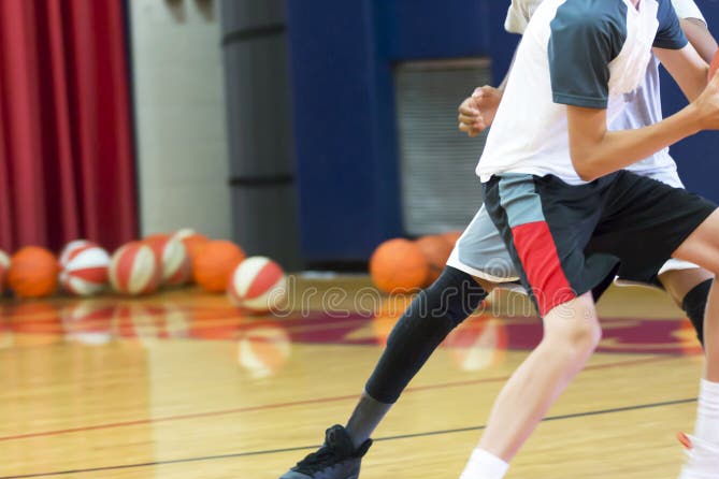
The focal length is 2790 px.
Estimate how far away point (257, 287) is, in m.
14.523
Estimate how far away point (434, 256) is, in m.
15.547
